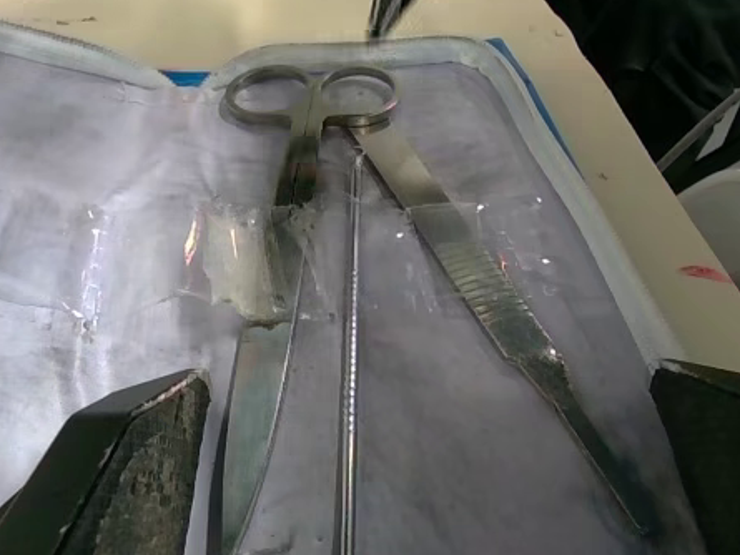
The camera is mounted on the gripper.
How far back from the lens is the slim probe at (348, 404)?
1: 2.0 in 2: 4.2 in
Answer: 2
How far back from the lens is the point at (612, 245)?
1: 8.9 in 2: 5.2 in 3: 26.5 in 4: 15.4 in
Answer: 2
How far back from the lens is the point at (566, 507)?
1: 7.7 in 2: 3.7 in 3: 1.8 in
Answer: 2
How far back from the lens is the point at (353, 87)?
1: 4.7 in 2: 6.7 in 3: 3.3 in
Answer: 2
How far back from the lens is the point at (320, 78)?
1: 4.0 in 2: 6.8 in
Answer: 2
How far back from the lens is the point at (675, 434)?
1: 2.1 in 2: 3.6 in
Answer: 2
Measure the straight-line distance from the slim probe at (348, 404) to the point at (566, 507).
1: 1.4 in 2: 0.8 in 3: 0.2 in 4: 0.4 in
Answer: 1
